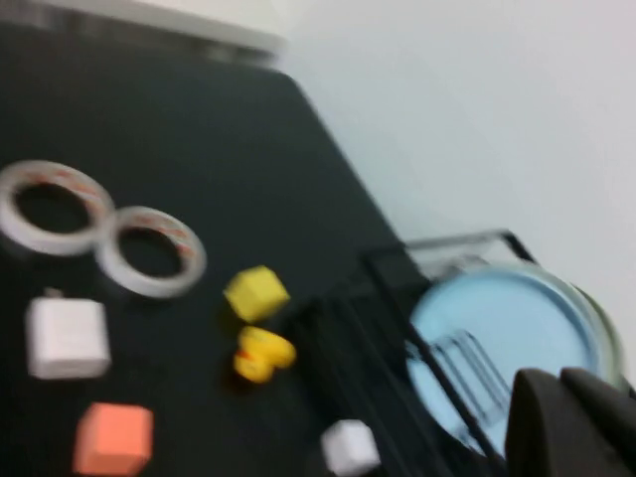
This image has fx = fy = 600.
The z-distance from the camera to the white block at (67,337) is 42.8 centimeters.
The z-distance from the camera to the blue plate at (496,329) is 62.1 centimeters.
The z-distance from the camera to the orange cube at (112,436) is 39.3 centimeters.
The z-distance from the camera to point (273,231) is 66.9 centimeters.
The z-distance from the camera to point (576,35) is 68.0 centimeters.
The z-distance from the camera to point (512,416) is 11.6 centimeters.
